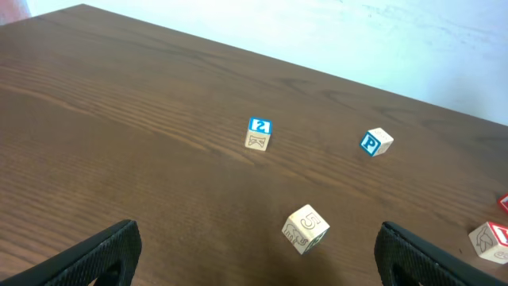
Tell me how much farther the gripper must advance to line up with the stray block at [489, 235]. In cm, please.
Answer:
Approx. 13.9 centimeters.
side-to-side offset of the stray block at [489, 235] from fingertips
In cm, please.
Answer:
Right 25.8 centimeters.
